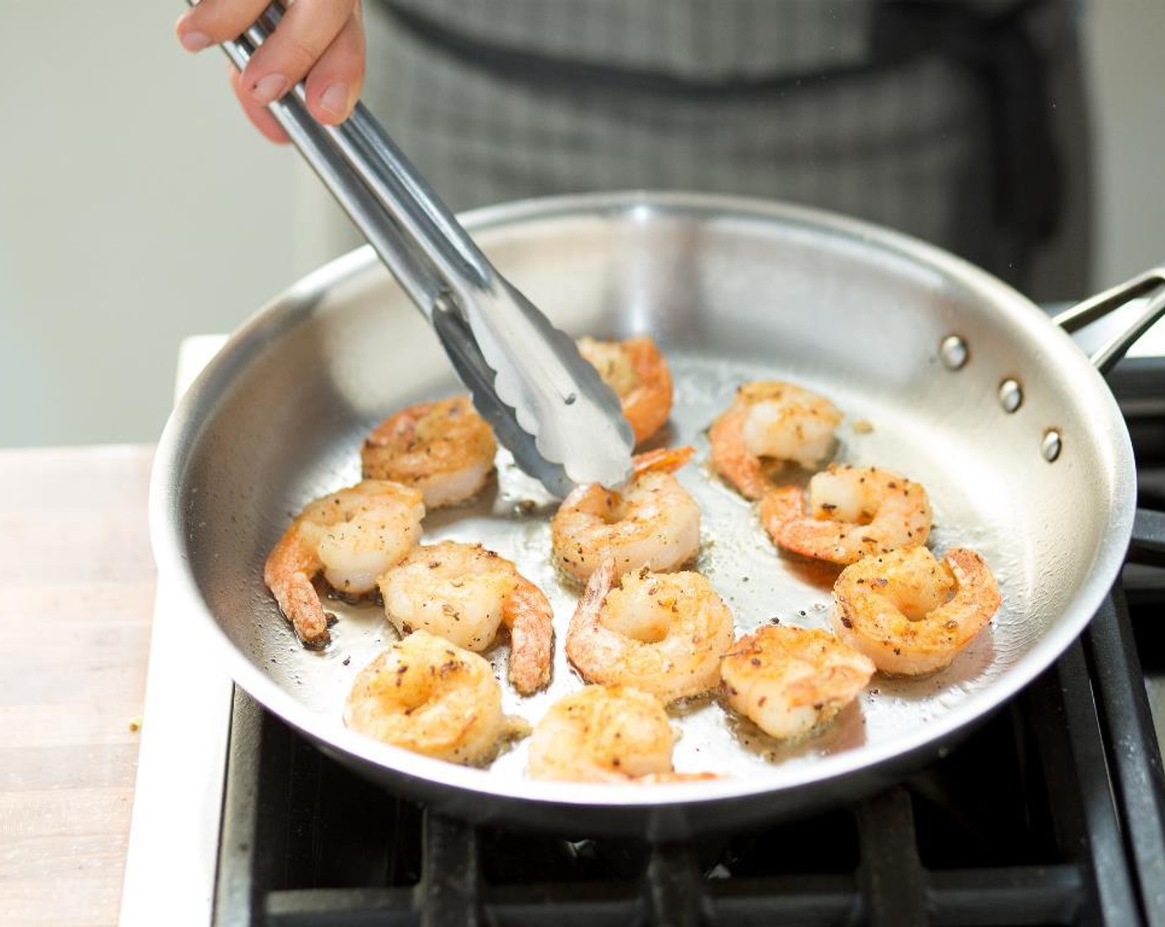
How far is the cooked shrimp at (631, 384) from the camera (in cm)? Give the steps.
Edge pixels: (588, 337), (650, 442)
True size ≈ 4.1 cm
Size in pixels = √((650 - 588)² + (442 - 337)²) = 122 px
Focal length ≈ 2270 px
Distance = focal length · true size / size in pixels = 2270 · 4.1 / 122 = 76.3 cm
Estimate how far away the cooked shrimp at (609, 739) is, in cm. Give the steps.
Edge pixels: (530, 776), (715, 776)
True size ≈ 4.9 cm
Size in pixels = 715 - 530 = 185 px
Distance = focal length · true size / size in pixels = 2270 · 4.9 / 185 = 60.1 cm
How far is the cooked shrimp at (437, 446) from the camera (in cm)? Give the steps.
Edge pixels: (360, 452), (497, 452)
True size ≈ 4.5 cm
Size in pixels = 497 - 360 = 137 px
Distance = focal length · true size / size in pixels = 2270 · 4.5 / 137 = 74.6 cm
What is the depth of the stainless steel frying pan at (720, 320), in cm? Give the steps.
Edge pixels: (150, 513), (1134, 513)
True size ≈ 32.2 cm
Size in pixels = 1134 - 150 = 984 px
Distance = focal length · true size / size in pixels = 2270 · 32.2 / 984 = 74.3 cm
